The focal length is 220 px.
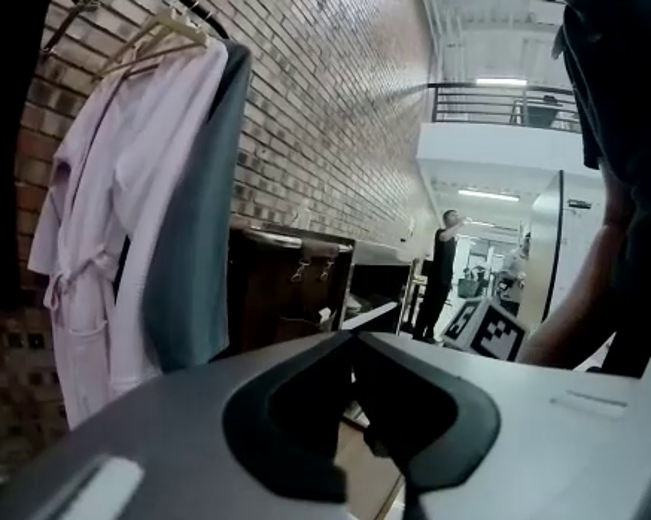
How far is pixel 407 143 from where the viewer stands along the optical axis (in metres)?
2.48

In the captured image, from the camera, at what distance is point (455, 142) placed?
2.65 metres

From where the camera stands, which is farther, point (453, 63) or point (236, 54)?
point (453, 63)

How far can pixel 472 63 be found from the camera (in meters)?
3.04

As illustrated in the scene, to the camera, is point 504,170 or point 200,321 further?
point 504,170

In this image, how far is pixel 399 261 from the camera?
3.553 ft

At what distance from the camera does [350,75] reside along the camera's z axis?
118.5 centimetres

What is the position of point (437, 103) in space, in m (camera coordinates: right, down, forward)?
(1.833, -2.581, 2.893)

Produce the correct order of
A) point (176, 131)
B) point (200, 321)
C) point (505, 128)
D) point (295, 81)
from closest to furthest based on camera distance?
point (176, 131) → point (200, 321) → point (295, 81) → point (505, 128)

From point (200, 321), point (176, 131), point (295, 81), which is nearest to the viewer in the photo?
point (176, 131)

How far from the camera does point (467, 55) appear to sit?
2955 mm

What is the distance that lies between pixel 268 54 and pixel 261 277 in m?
0.91

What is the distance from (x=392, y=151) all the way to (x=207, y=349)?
7.696 feet

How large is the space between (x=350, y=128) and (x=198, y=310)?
1.47 m

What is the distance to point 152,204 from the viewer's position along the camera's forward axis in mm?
236

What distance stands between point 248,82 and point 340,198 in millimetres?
1209

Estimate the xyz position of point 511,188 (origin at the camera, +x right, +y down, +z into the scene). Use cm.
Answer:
(325.3, -116.8, 302.2)

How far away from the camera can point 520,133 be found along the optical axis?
82.78 inches

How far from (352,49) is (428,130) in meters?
2.33

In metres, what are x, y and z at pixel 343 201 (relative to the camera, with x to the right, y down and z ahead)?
(0.119, -0.398, 1.499)

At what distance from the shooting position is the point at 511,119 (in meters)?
2.34

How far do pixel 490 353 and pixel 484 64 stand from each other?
19.367 feet

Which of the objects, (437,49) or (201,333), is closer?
(201,333)
